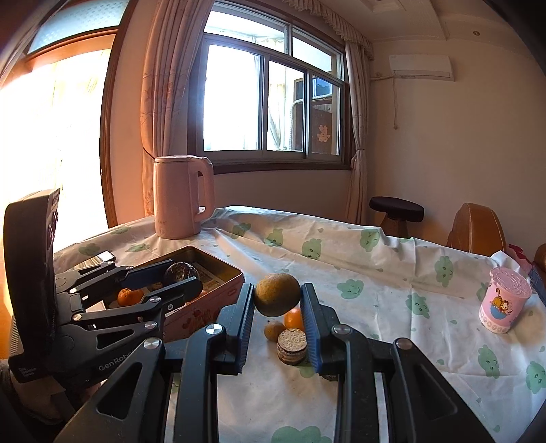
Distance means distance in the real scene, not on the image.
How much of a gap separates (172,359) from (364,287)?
1.103 feet

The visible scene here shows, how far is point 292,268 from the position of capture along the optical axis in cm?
39.2

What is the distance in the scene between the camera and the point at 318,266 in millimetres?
395

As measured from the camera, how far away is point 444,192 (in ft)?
5.499

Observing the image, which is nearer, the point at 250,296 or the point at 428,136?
the point at 250,296

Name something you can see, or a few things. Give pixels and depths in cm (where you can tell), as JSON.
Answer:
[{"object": "yellow-brown fruit", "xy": [277, 299], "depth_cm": 10.5}, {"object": "pink cartoon cup", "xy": [504, 303]}, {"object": "tin box", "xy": [225, 271], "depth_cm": 32.7}, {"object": "orange", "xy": [130, 295], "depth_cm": 23.4}]

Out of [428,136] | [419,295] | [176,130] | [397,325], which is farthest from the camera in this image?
[428,136]

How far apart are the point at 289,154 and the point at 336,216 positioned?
93.2 centimetres

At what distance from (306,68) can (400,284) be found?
6.624 ft

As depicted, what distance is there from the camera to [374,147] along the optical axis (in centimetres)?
220.1

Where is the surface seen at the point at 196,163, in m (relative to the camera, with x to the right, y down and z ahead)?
(-0.195, -0.175, 0.469)

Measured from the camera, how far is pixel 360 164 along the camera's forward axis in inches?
83.06

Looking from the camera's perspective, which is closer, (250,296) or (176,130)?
(250,296)

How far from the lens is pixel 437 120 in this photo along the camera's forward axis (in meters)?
1.500

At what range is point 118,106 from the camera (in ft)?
2.395

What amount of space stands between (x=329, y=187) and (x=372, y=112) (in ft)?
3.970

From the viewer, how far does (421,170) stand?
1835 mm

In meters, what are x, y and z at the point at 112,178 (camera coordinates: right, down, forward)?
(-0.893, -0.308, 0.860)
